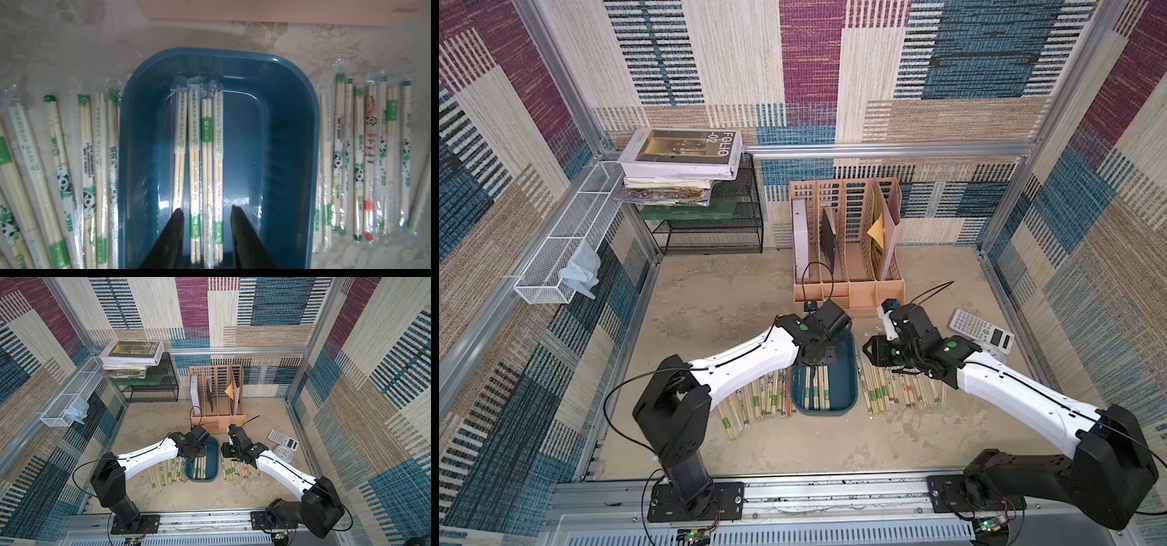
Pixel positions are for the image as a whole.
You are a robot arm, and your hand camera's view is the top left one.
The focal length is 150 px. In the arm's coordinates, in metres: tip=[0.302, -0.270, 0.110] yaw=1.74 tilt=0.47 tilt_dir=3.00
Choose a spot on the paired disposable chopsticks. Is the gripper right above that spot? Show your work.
Paired disposable chopsticks: at (206, 130)
Going straight down, the gripper lands at: (199, 177)
Error right in the picture ≈ 0.008 m
Error up in the picture ≈ 0.049 m
Picture right, in the arm's axes = (cos(yaw), sin(yaw)) = (cos(1.74), sin(1.74)) = (-0.168, 0.986)
Picture up, in the arm's axes = (-sin(yaw), cos(yaw)) = (-0.986, -0.168)
Move = error right × picture right + error up × picture up = 0.008 × (-0.168, 0.986) + 0.049 × (-0.986, -0.168) = (-0.050, 0.000) m
Target = tip + move = (0.302, -0.270) + (-0.050, 0.000) = (0.252, -0.270) m
Distance to move = √((-0.050)² + 0.000²) = 0.050 m
Lined up (within 0.02 m)? 0.050 ≥ 0.02, so no
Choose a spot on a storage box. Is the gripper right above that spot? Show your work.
Storage box: at (291, 140)
Going straight down, the gripper lands at: (199, 177)
Error right in the picture ≈ 0.093 m
Error up in the picture ≈ 0.040 m
Picture right, in the arm's axes = (cos(yaw), sin(yaw)) = (cos(1.74), sin(1.74)) = (-0.168, 0.986)
Picture up, in the arm's axes = (-sin(yaw), cos(yaw)) = (-0.986, -0.168)
Move = error right × picture right + error up × picture up = 0.093 × (-0.168, 0.986) + 0.040 × (-0.986, -0.168) = (-0.055, 0.085) m
Target = tip + move = (0.302, -0.270) + (-0.055, 0.085) = (0.247, -0.185) m
Distance to move = √((-0.055)² + 0.085²) = 0.101 m
Lined up (within 0.02 m)? 0.101 ≥ 0.02, so no
